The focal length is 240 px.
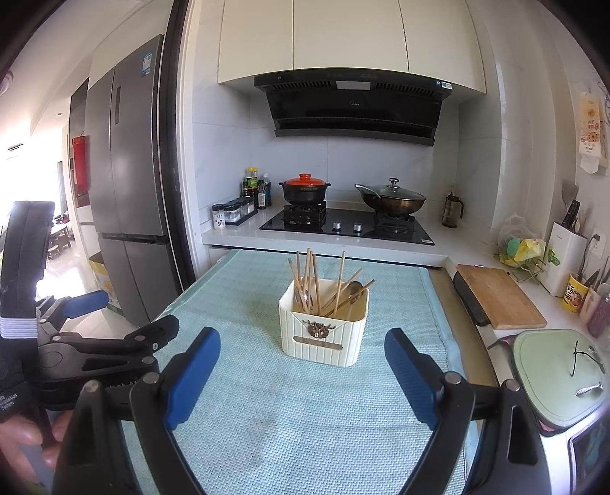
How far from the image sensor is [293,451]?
0.279 m

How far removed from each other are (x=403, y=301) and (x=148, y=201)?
44.54 inches

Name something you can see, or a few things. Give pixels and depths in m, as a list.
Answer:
- lidded wok (390, 198): 0.892 m
- red-lidded pot (304, 189): 1.027 m

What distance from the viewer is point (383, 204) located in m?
0.930

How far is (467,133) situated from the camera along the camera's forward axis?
0.858 metres

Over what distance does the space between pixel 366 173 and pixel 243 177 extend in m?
0.721

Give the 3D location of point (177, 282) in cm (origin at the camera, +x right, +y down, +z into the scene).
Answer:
(-63.5, 9.7, 108.1)

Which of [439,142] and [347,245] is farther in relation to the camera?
[439,142]

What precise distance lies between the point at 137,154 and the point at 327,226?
38.84 inches

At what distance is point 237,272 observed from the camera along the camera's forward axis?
78.9 cm

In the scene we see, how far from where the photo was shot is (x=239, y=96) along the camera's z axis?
3.464 ft

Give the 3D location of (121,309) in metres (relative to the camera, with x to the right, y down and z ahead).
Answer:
(-1.532, 0.392, 1.540)

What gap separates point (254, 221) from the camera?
1123mm

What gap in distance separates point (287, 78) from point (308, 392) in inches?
44.28

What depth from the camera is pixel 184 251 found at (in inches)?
38.03

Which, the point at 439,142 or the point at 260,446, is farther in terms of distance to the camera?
the point at 439,142

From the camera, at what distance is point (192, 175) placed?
848 mm

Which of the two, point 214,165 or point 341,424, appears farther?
point 214,165
